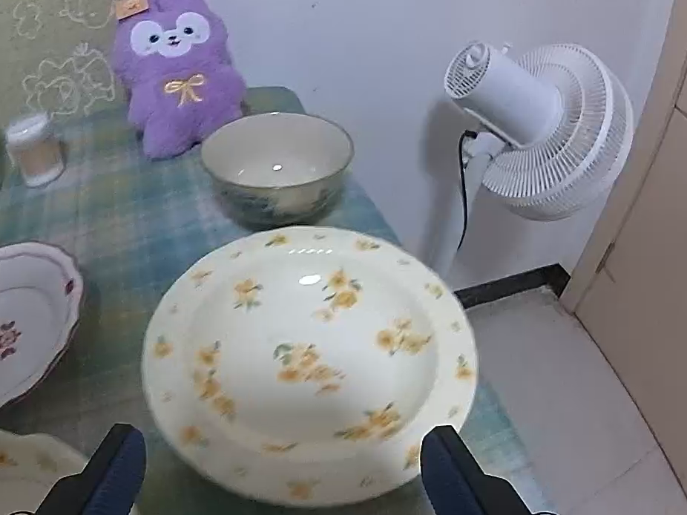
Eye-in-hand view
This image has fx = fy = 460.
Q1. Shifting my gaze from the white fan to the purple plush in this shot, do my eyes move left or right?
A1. Left

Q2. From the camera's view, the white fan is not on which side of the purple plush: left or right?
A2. Left

